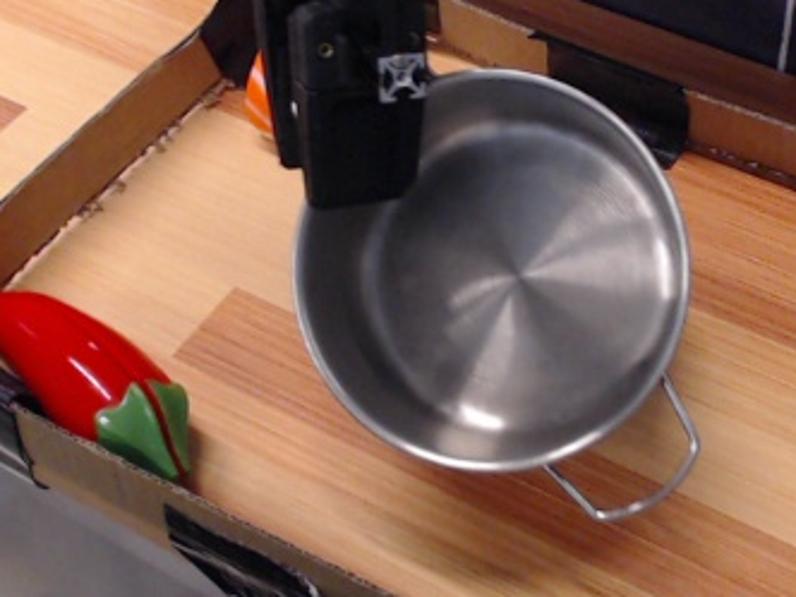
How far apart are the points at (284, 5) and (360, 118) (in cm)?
3.8
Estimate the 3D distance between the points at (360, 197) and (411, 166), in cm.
1.5
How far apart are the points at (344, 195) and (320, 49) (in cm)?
4.2
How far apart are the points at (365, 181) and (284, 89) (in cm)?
3.7
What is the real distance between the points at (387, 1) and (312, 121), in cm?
4.2
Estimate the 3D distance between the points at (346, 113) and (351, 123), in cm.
0.3
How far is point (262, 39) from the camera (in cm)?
36.3
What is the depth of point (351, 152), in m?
0.34
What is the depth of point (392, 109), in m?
0.34
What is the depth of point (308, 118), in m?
0.34
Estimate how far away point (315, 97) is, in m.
0.33
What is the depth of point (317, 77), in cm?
32.4
